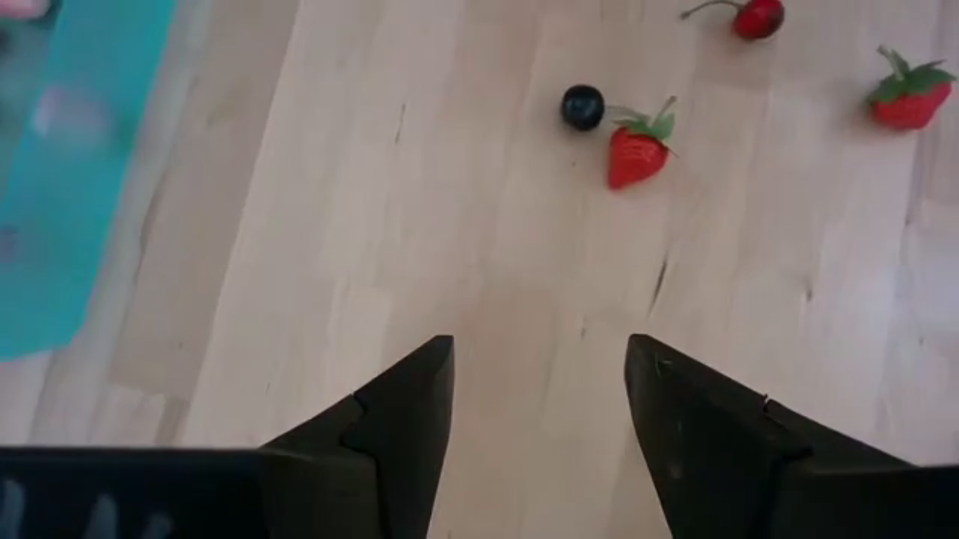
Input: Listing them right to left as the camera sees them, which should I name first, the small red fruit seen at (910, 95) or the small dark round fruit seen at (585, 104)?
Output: The small red fruit
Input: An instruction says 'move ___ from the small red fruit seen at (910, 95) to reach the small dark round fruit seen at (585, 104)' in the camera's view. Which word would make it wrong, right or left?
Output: Right
